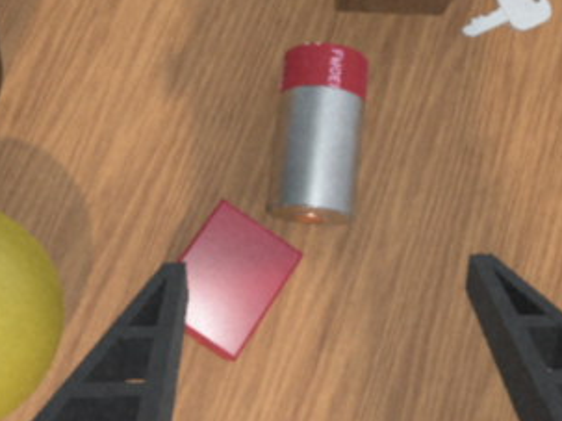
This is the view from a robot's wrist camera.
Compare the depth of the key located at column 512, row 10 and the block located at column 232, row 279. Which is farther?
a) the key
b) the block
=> a
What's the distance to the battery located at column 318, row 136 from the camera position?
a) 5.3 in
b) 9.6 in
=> b
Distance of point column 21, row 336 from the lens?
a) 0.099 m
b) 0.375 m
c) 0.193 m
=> c
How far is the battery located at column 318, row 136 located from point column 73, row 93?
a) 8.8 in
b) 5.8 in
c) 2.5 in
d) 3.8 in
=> d
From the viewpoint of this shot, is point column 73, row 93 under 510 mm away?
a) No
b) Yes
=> b
